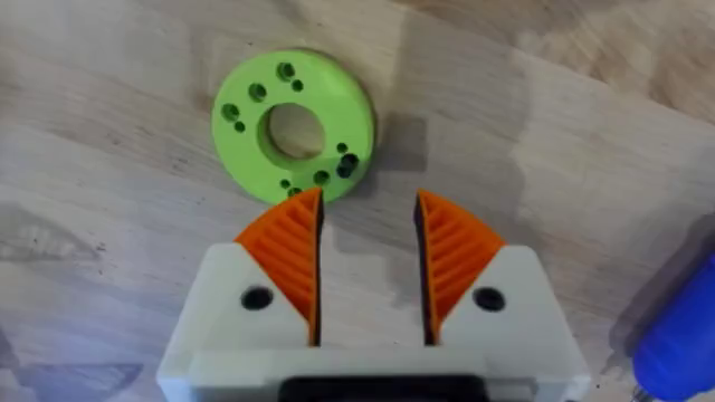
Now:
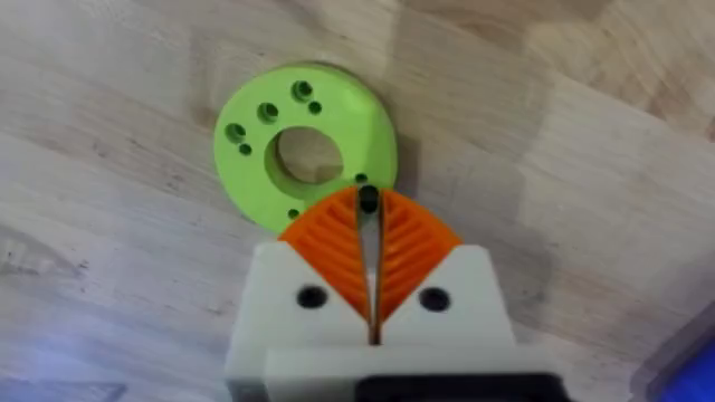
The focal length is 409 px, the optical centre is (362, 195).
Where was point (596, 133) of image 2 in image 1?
[548, 98]
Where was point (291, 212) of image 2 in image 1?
[282, 182]
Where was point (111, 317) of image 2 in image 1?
[125, 297]
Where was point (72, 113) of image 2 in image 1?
[89, 106]
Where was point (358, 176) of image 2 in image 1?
[339, 146]
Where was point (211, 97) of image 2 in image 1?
[209, 84]
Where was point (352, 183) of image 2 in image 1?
[334, 154]
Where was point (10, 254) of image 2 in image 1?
[35, 240]
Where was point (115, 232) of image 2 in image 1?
[128, 214]
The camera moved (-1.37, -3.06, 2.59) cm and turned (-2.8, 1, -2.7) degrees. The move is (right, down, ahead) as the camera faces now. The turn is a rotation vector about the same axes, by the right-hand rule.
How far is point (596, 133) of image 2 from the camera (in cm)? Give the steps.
In image 1: (548, 98)
Lens distortion: small
With the camera's turn undone = (548, 98) rotated by (2.8, -1, 2.7) degrees = (547, 86)
Shift in x = 547 - 596 = -49 px
Pixels from centre = 547 - 362 = 185 px
Depth = (focal length * move right - pixels from centre * move ahead) / shift = (409 * (-1.37) - 185 * 2.59) / (-49) = (-560.33 - 479.15) / (-49) = -1039.48 / (-49) = 21.2 cm
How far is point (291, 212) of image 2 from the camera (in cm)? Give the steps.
In image 1: (282, 182)
Lens distortion: small
With the camera's turn undone = (282, 182) rotated by (2.8, -1, 2.7) degrees = (275, 158)
Shift in y = 158 - 212 = -54 px
Pixels from centre = 158 - 195 = -37 px
Depth = (focal length * move down - pixels from centre * move ahead) / shift = (409 * (-3.06) - (-37) * 2.59) / (-54) = (-1251.54 - (-95.83)) / (-54) = -1155.71 / (-54) = 21.4 cm
